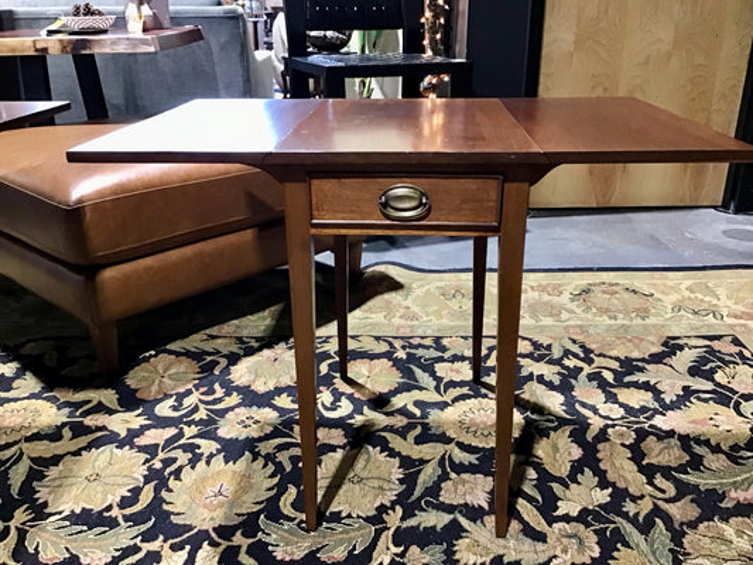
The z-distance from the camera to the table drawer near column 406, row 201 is 175.8 centimetres.
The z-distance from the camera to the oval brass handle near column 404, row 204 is 176.1 centimetres.
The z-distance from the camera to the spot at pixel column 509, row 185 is 173.8 centimetres.
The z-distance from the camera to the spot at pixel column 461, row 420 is 236.4 centimetres.
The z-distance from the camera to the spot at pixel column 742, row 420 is 235.3 centimetres.
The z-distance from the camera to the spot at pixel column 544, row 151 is 169.8 centimetres.
